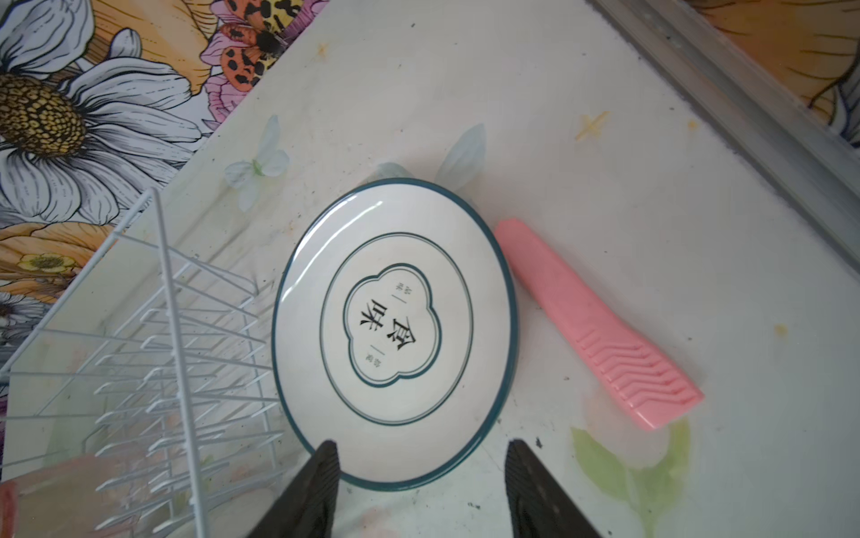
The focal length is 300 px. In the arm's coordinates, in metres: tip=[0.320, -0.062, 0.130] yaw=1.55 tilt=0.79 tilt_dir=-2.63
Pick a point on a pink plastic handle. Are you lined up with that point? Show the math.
Pink plastic handle: pixel (601, 326)
Where the gripper would land if lowered straight down: (486, 408)
Gap right in the image ≈ 0.062 m
Gap up in the image ≈ 0.042 m
Image right, in the arm's axes = (cos(yaw), sin(yaw)) = (cos(1.55), sin(1.55)) = (0.021, 1.000)
Image up, in the arm's axes = (-sin(yaw), cos(yaw)) = (-1.000, 0.021)
Move = gap right × image right + gap up × image up = 0.062 × (0.021, 1.000) + 0.042 × (-1.000, 0.021) = (-0.041, 0.063) m
New position = tip + move = (0.320, -0.062) + (-0.041, 0.063) = (0.279, 0.001) m
Distance to move = √((-0.041)² + 0.063²) = 0.075 m
Lined up (within 0.02 m)? 0.075 ≥ 0.02, so no
